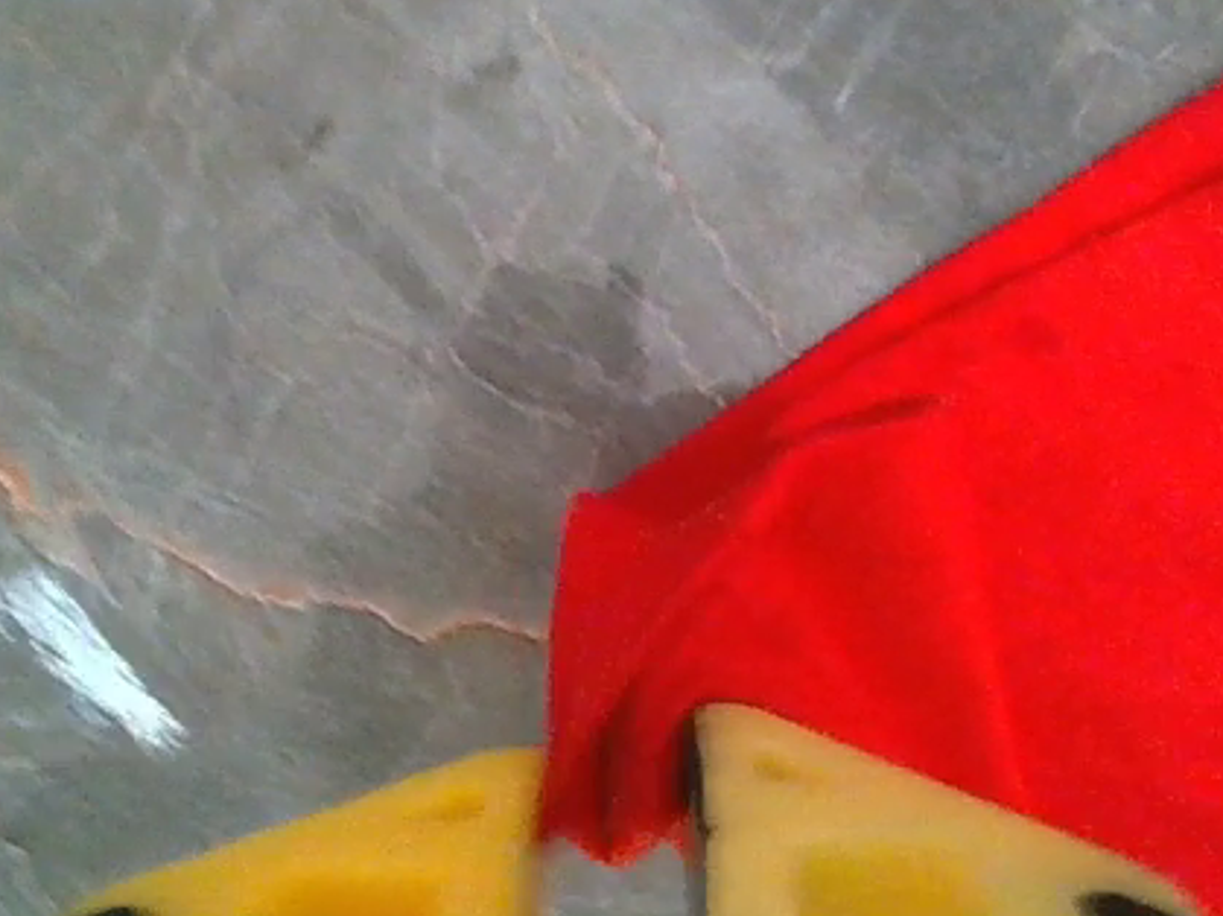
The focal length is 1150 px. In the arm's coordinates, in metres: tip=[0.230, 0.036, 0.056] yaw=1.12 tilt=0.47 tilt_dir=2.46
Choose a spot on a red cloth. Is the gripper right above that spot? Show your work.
Red cloth: at (1142, 529)
Going straight down, the gripper lands at: (575, 639)
Gap right in the image ≈ 0.072 m
Gap up in the image ≈ 0.010 m
Image right, in the arm's axes = (cos(yaw), sin(yaw)) = (cos(1.12), sin(1.12)) = (0.436, 0.900)
Image up, in the arm's axes = (-sin(yaw), cos(yaw)) = (-0.900, 0.436)
Move = gap right × image right + gap up × image up = 0.072 × (0.436, 0.900) + 0.010 × (-0.900, 0.436) = (0.022, 0.069) m
Goal = tip + move = (0.230, 0.036) + (0.022, 0.069) = (0.252, 0.105) m
Distance to move = √(0.022² + 0.069²) = 0.072 m
Lined up (within 0.02 m)? 0.072 ≥ 0.02, so no
